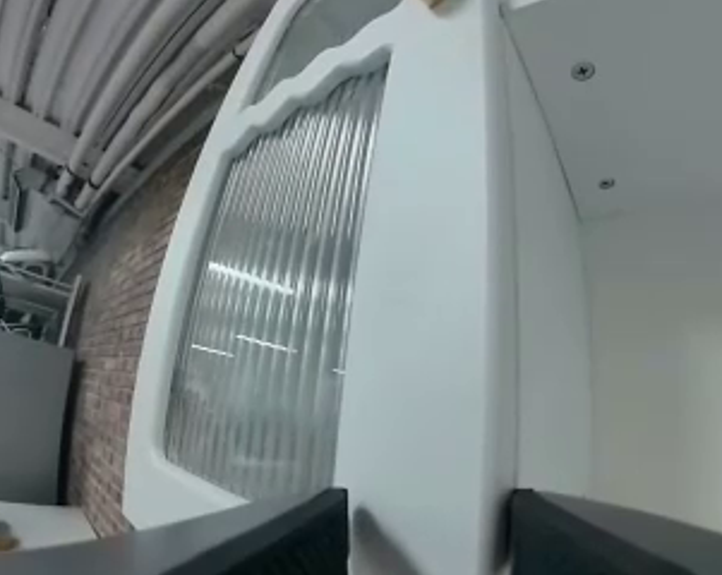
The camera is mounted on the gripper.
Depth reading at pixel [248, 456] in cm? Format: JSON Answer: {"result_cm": 16.8}
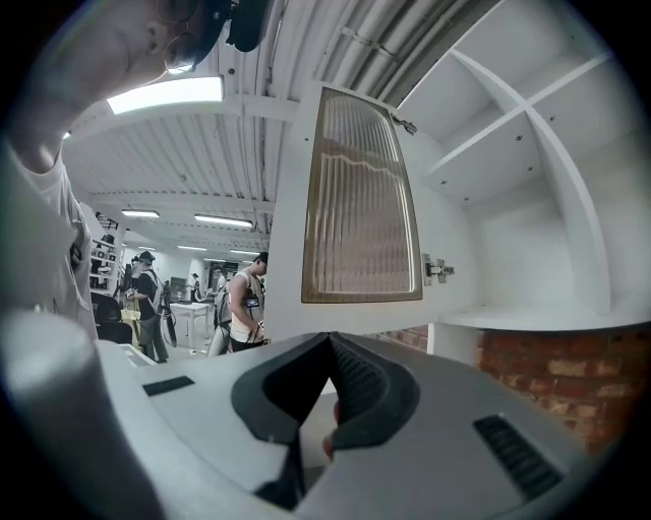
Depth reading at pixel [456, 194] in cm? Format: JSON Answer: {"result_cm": 33.7}
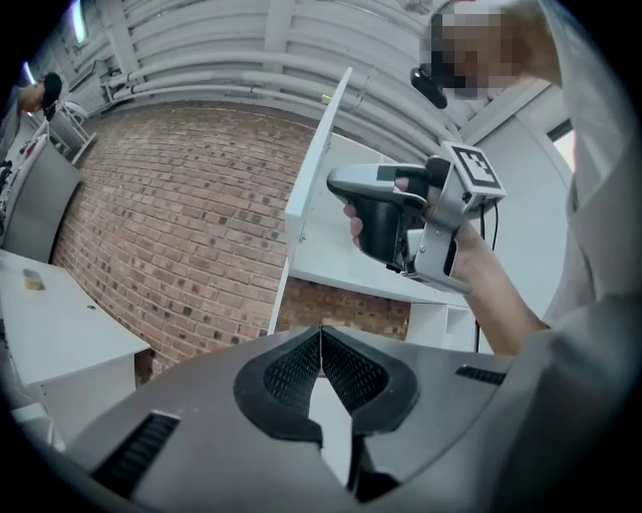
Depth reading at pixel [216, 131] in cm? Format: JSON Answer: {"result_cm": 78.2}
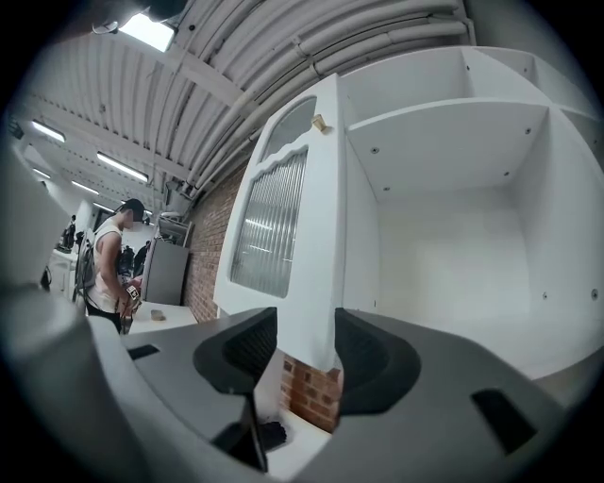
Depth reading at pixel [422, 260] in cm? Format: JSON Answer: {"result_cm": 27.1}
